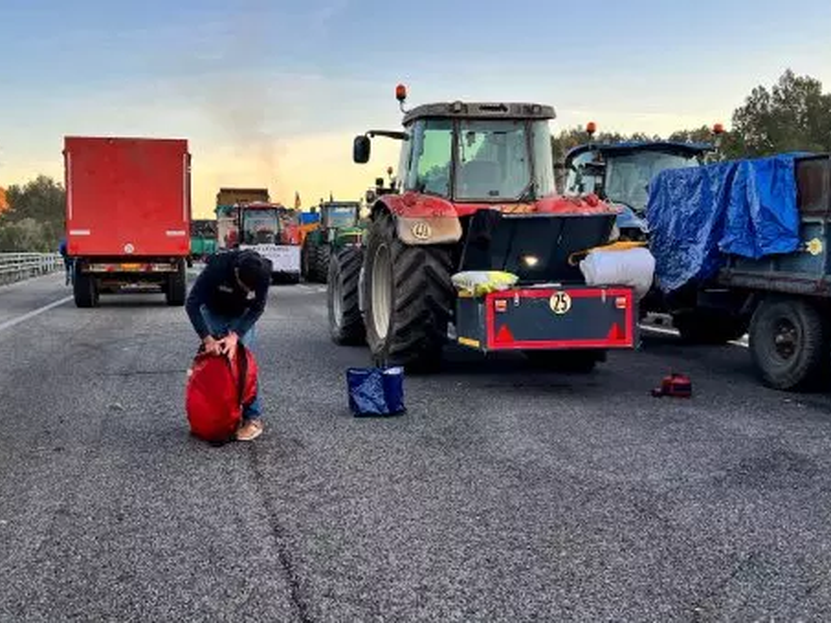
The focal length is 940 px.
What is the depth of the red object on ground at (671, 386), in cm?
780.1
